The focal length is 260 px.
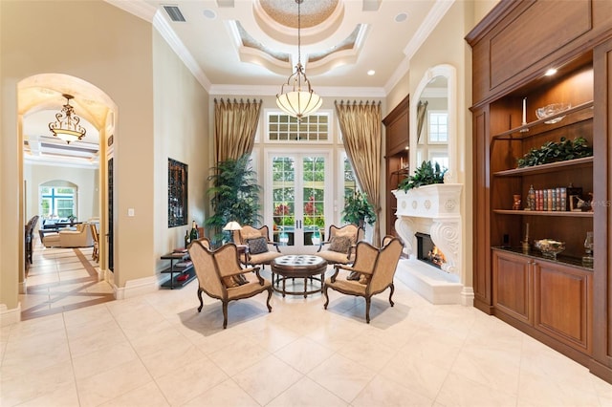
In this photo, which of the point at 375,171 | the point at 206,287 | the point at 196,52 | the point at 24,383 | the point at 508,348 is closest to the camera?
the point at 24,383

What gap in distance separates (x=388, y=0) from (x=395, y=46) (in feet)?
4.07

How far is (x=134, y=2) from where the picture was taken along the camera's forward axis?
150 inches

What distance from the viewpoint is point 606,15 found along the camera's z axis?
207cm

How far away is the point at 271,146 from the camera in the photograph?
6738 mm

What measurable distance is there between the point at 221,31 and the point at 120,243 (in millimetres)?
3915

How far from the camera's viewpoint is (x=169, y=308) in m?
3.54

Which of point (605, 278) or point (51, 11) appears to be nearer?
point (605, 278)

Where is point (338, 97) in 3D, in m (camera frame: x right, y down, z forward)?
(0.86, -2.77, 6.72)

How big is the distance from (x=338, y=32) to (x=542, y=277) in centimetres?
464

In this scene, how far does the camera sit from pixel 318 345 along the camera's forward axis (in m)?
2.59

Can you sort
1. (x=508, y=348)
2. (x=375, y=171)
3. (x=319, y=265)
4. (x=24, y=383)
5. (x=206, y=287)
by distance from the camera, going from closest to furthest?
1. (x=24, y=383)
2. (x=508, y=348)
3. (x=206, y=287)
4. (x=319, y=265)
5. (x=375, y=171)

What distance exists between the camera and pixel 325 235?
6730mm

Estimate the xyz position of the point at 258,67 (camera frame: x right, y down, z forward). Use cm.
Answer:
(-104, -300, 564)

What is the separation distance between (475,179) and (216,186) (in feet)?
17.2

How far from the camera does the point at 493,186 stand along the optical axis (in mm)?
3330

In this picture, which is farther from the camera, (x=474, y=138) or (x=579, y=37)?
(x=474, y=138)

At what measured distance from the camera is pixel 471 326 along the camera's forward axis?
2990mm

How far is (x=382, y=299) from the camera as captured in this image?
3.83 m

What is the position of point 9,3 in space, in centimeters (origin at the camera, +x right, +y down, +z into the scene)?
(-349, -235, 302)

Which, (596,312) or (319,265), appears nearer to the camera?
(596,312)

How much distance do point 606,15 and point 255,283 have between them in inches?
168

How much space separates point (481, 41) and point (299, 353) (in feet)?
14.5
